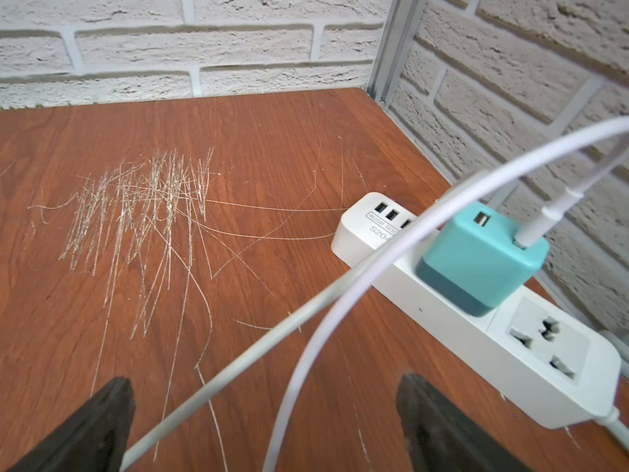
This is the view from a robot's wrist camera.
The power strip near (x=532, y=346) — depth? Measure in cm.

It's roughly 18.4 centimeters from the lens.

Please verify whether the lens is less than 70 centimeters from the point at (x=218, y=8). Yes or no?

yes

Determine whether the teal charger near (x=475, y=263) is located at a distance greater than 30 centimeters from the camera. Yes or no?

no

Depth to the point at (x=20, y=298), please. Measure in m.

Maybe 0.164 meters.

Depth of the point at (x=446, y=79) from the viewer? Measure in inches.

The point at (x=446, y=79) sits about 14.6 inches away.

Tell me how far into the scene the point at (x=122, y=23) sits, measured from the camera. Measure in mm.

It's about 302 millimeters away.

